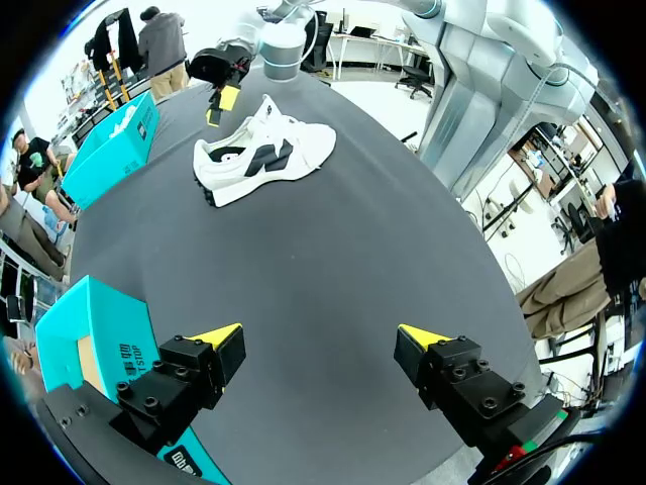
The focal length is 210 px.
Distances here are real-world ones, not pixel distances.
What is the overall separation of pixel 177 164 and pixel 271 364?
49.0 centimetres

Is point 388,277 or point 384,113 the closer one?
point 388,277

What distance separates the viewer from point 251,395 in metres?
0.23

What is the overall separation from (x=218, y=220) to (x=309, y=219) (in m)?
0.16

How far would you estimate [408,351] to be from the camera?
0.304ft

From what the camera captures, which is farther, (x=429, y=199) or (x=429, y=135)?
(x=429, y=135)

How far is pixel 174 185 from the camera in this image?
0.38 metres

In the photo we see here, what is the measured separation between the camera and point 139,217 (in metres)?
0.34

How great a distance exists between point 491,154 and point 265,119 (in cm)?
73.9

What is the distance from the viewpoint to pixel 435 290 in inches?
12.39

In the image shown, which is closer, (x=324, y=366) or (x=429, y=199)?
(x=324, y=366)

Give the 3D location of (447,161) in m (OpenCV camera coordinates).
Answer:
(0.473, -0.324, 0.650)

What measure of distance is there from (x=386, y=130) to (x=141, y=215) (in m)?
0.64

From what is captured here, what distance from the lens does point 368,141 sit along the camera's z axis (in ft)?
1.54

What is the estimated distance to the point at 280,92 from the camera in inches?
23.20

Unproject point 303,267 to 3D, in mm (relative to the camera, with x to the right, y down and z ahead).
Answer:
(-27, 29, 320)

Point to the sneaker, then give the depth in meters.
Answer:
(265, 151), 0.327 meters

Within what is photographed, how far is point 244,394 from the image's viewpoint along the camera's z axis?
9.02 inches
